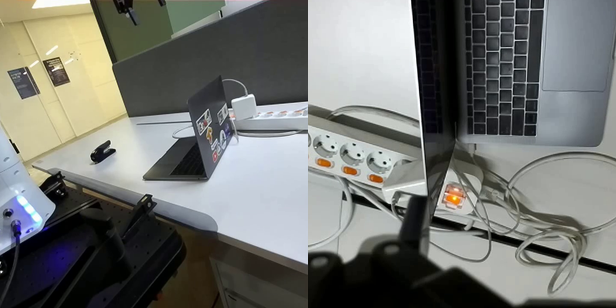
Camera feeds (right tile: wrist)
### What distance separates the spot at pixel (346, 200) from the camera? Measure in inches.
roughly 27.9 inches

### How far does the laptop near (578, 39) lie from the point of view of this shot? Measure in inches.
roughly 20.8 inches

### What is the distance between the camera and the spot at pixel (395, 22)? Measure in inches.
roughly 22.1 inches

